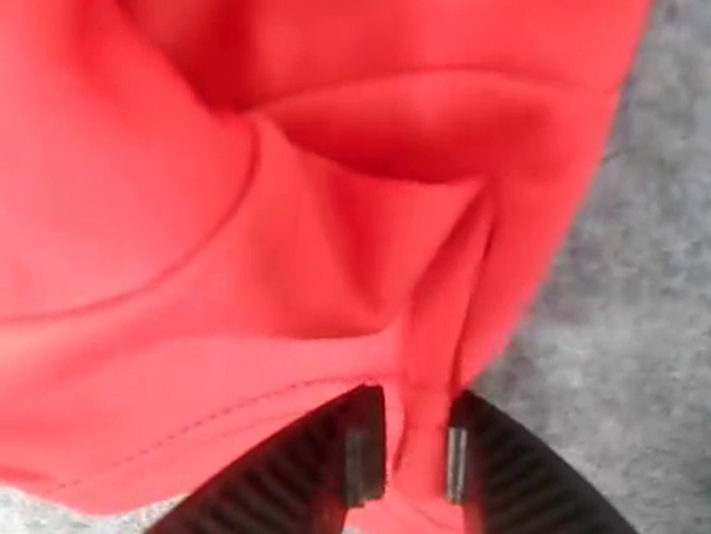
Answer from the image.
Of the spot at pixel [313, 128] and the spot at pixel [569, 444], is the latter farther from the camera?
[A] No
[B] Yes
=> [B] Yes
Quick sanity check: the spot at pixel [581, 118] more than 48 millimetres out from the camera?
[A] Yes
[B] No
=> [A] Yes
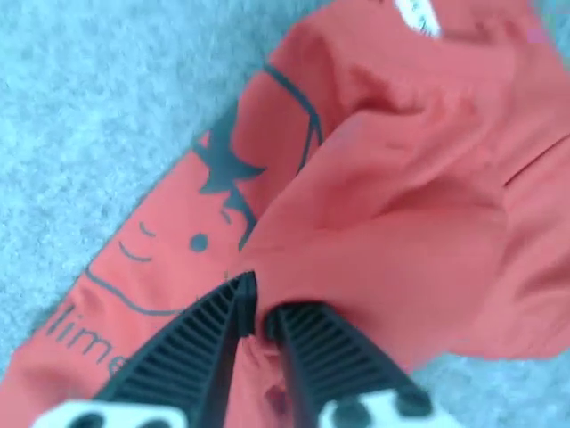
Of the spot at pixel [226, 21] and the spot at pixel [450, 103], is the latter farther from the camera?
[A] Yes
[B] No
=> [B] No
Quick sanity check: the spot at pixel [386, 152] more than 70 millimetres out from the camera?
[A] Yes
[B] No
=> [A] Yes
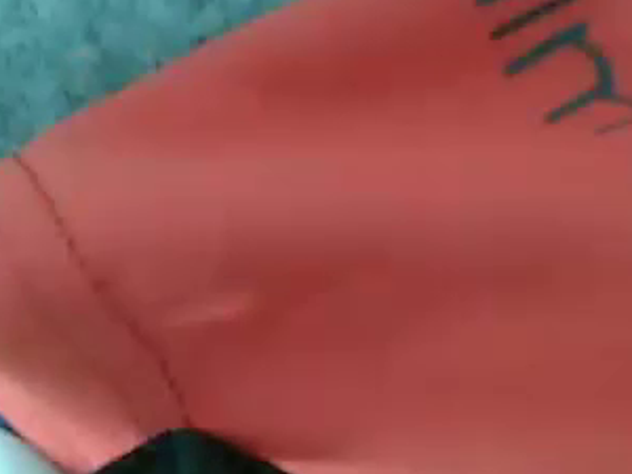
Quick sanity check: the spot at pixel [346, 243] more than 94 millimetres out from the camera?
[A] No
[B] Yes
=> [B] Yes
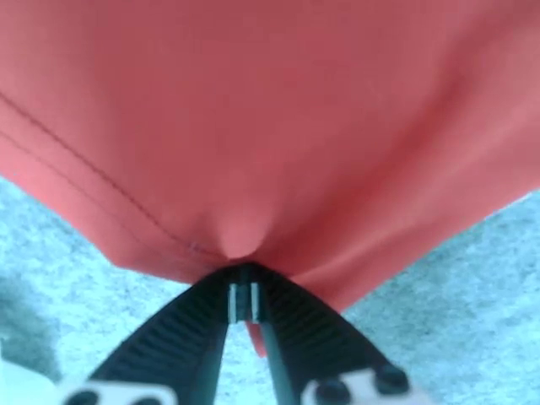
Quick sanity check: the spot at pixel [336, 385] more than 51 millimetres out from the camera?
[A] No
[B] Yes
=> [B] Yes
